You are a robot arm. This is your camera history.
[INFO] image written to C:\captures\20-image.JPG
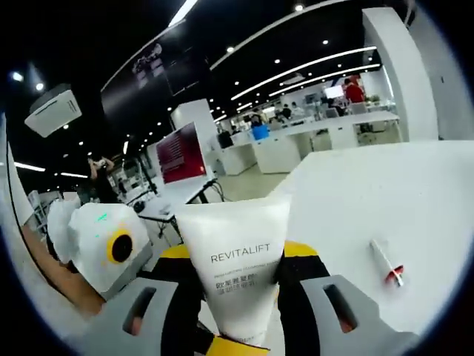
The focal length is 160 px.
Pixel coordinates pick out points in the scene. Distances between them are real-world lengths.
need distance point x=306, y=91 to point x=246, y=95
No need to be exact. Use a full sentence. A string stretched from point x=306, y=91 to point x=246, y=95 would measure 2.3 meters.
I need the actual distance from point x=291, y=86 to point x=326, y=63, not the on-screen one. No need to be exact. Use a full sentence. As the crow flies, point x=291, y=86 to point x=326, y=63 is 1.7 meters.
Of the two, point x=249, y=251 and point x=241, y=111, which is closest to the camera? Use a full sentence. For point x=249, y=251 versus point x=241, y=111, closer to the camera is point x=249, y=251.
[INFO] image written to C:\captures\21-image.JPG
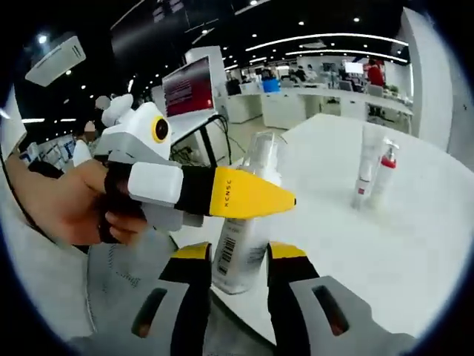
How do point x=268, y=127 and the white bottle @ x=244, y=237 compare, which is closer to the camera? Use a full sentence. In the comparison between point x=268, y=127 and the white bottle @ x=244, y=237, the closer to the camera is the white bottle @ x=244, y=237.
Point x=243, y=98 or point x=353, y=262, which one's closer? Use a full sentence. Looking at point x=353, y=262 and point x=243, y=98, the camera sits closer to point x=353, y=262.
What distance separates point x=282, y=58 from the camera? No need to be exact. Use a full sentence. Measured from the camera, point x=282, y=58 is 4.5 meters away.
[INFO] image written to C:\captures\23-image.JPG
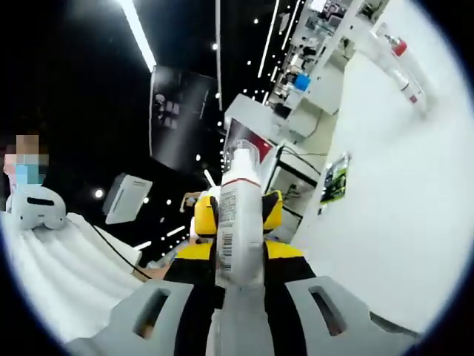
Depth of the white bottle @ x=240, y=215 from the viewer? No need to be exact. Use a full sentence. The estimated depth of the white bottle @ x=240, y=215 from the camera is 0.1 meters.
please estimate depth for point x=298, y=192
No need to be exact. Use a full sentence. The distance between the camera and point x=298, y=192 comes out to 2.2 meters.
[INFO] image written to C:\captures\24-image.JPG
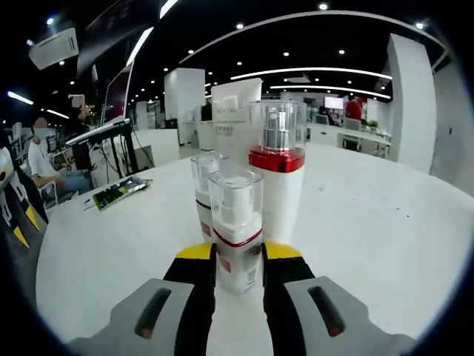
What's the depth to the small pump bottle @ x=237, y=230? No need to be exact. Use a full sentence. From where the picture was taken, the small pump bottle @ x=237, y=230 is about 0.1 meters away.
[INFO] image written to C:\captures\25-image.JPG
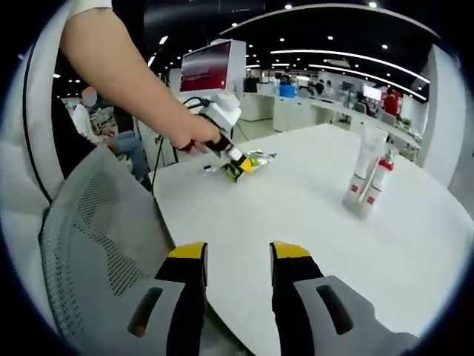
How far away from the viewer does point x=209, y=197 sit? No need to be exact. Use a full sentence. In camera coordinates, point x=209, y=197 has a depth of 0.3 meters.
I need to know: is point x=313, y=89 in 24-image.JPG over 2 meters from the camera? yes
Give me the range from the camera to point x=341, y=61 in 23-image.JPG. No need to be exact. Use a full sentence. The photo places point x=341, y=61 in 23-image.JPG at a depth of 1.9 meters.
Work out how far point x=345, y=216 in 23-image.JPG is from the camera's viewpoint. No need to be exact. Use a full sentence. By my estimate, point x=345, y=216 in 23-image.JPG is 0.3 meters from the camera.
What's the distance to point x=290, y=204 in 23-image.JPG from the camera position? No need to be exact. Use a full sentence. Point x=290, y=204 in 23-image.JPG is at a depth of 2.5 meters.
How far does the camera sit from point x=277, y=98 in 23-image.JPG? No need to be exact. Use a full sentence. In camera coordinates, point x=277, y=98 in 23-image.JPG has a depth of 4.8 meters.
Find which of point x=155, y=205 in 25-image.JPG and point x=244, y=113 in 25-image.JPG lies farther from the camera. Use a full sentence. Out of point x=155, y=205 in 25-image.JPG and point x=244, y=113 in 25-image.JPG, the one further from the camera is point x=244, y=113 in 25-image.JPG.
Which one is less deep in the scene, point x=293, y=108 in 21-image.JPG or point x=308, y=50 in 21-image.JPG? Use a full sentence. Comparing how far point x=293, y=108 in 21-image.JPG and point x=308, y=50 in 21-image.JPG are from the camera, the nearer is point x=293, y=108 in 21-image.JPG.
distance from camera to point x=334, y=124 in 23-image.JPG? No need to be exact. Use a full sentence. The range from the camera to point x=334, y=124 in 23-image.JPG is 2.3 meters.
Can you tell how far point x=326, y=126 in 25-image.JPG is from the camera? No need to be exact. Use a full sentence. In camera coordinates, point x=326, y=126 in 25-image.JPG has a depth of 0.9 meters.
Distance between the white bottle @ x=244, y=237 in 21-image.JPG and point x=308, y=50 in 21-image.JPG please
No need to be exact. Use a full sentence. The vector from the white bottle @ x=244, y=237 in 21-image.JPG to point x=308, y=50 in 21-image.JPG has a length of 6.3 meters.
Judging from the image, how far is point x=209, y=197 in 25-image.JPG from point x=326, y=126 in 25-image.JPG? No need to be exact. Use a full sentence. Point x=209, y=197 in 25-image.JPG and point x=326, y=126 in 25-image.JPG are 0.9 meters apart.
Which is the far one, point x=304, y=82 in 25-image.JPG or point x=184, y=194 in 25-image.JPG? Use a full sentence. Comparing point x=304, y=82 in 25-image.JPG with point x=184, y=194 in 25-image.JPG, the object at greater depth is point x=304, y=82 in 25-image.JPG.
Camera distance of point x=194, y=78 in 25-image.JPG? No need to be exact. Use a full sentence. The depth of point x=194, y=78 in 25-image.JPG is 0.6 meters.
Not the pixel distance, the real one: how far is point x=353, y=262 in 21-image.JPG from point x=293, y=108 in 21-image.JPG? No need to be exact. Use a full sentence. A string stretched from point x=353, y=262 in 21-image.JPG to point x=293, y=108 in 21-image.JPG would measure 2.7 meters.
